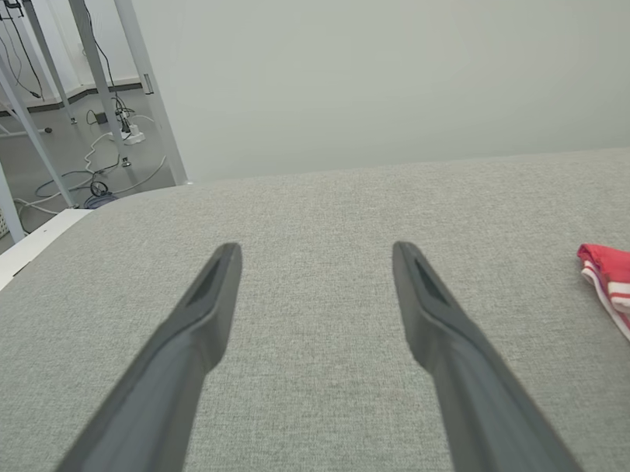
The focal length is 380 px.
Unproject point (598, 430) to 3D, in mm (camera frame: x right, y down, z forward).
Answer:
(138, 95, 185)

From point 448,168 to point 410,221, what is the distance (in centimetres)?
13.5

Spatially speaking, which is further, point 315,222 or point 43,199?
point 43,199

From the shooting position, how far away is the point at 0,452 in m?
0.206

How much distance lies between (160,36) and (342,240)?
51.8 cm

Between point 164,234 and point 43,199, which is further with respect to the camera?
point 43,199

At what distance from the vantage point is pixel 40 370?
0.252 meters

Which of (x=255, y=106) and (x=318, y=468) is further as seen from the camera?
(x=255, y=106)

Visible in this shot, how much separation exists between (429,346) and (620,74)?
75.7 centimetres

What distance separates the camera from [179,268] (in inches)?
12.68

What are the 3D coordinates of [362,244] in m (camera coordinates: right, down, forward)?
(0.039, 0.007, 0.317)

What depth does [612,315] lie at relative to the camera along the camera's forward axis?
0.758 feet

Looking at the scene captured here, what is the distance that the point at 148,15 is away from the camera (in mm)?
587

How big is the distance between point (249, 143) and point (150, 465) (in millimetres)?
691

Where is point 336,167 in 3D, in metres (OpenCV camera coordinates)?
(0.042, -0.132, 0.724)

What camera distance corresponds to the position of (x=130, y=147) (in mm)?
1766

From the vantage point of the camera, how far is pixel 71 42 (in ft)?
7.792

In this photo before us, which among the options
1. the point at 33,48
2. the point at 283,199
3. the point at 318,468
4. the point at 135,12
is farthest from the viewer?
the point at 33,48

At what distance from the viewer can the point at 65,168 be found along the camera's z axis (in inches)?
63.82

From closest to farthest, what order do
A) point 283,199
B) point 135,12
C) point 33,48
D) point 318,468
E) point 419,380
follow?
point 318,468
point 419,380
point 283,199
point 135,12
point 33,48

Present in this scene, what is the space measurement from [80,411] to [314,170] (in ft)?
1.893

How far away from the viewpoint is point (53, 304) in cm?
31.1

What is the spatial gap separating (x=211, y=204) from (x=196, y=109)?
0.338 m
